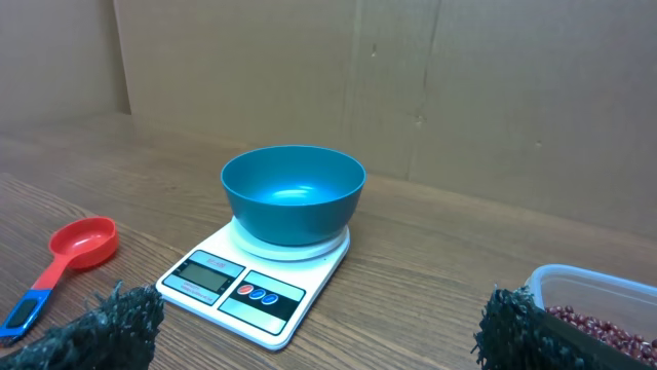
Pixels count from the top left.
(1) How much approach distance remains between the fingertips and the round blue bowl at [293, 184]? Measure in centimetres. Reply in plain English.
Solution: Around 35.4 centimeters to go.
(2) Relative to the hand, does the round blue bowl at [293, 184] fall on the left or right? Reply in plain English.
Solution: Left, that's it.
(3) How long is a straight line from the fingertips to the scale at [247, 282]? Measure in centimetres. Reply in plain English.
Solution: Estimated at 26.4 centimeters.
(4) From the tips of the fingers, how far is it to the display at [197, 273]? Measure in centimetres. Reply in plain English.
Solution: Approximately 29.0 centimeters.
